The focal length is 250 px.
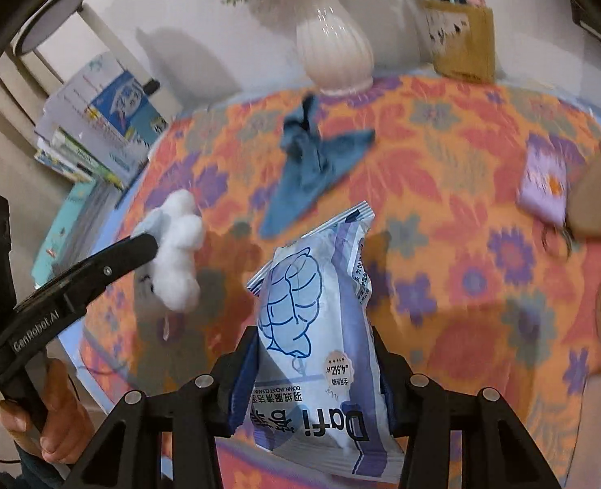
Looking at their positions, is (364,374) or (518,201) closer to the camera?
(364,374)

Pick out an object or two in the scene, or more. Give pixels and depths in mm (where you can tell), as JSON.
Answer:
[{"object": "crumpled blue cloth", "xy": [310, 163], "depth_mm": 207}, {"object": "white vase", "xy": [332, 49]}, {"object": "yellow-brown pen holder", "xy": [462, 37]}, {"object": "purple pouch", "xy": [545, 183]}]

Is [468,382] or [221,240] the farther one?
[221,240]

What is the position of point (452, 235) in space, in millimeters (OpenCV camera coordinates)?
(102, -8, 148)

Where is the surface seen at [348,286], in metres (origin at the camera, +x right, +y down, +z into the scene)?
(0.019, 0.017, 0.099)

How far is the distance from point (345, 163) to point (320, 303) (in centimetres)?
15.0

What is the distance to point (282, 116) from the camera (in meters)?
0.303

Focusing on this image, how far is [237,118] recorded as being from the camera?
1.146ft

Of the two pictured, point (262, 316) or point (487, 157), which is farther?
point (487, 157)

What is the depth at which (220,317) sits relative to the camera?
183mm

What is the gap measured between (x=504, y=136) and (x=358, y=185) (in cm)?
16.4

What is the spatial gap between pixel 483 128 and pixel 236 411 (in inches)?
11.40

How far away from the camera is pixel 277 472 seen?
0.355 feet

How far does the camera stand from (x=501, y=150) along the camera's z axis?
16.3 centimetres

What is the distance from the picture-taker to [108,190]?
42.8 centimetres

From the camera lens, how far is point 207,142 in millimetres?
349

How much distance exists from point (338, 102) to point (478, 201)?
0.209 metres

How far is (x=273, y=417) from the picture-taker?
0.294 ft
